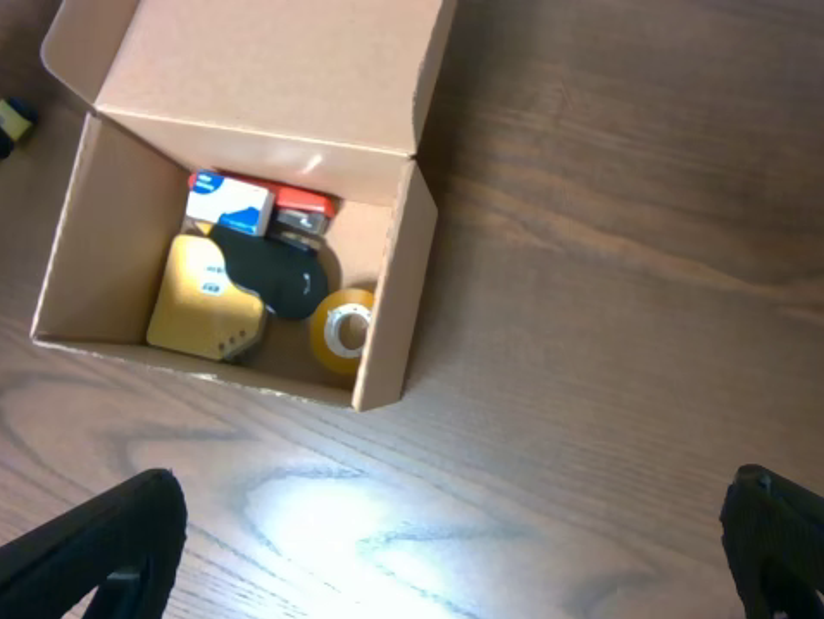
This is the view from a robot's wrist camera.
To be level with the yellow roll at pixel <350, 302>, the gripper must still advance 26.3 centimetres.
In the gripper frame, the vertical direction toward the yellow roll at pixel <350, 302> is down.
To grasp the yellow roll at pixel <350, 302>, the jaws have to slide left.
